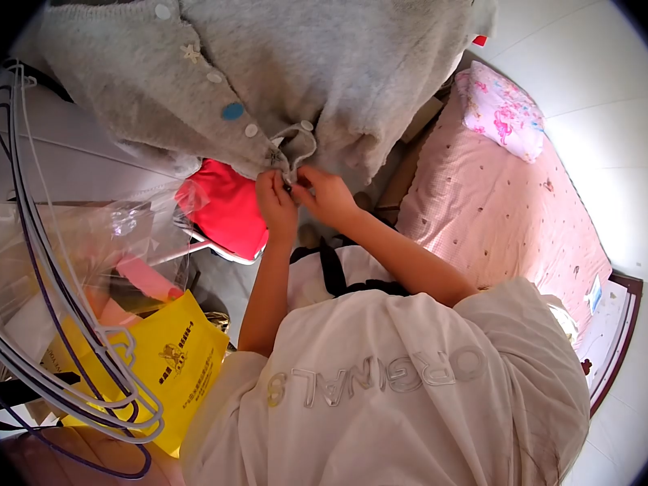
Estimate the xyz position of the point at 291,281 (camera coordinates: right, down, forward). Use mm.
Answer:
(-58, 68, 439)

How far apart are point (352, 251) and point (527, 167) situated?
98.6 centimetres

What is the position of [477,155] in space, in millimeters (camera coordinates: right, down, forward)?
(576, -336, 766)

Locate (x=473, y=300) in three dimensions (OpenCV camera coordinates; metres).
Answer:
(0.186, 0.070, 0.263)

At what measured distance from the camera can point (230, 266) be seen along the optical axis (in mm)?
1253

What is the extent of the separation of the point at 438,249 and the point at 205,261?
3.606 ft

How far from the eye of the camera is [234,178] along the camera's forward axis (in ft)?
2.652

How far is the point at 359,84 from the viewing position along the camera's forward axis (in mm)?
222

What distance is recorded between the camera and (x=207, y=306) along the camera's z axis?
1196 mm

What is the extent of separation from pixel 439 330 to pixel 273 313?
256 mm

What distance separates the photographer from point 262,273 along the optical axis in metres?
0.375

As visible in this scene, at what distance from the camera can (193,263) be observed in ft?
3.845

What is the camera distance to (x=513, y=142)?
0.721 metres

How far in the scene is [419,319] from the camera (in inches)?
7.90

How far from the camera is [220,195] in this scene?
757 millimetres
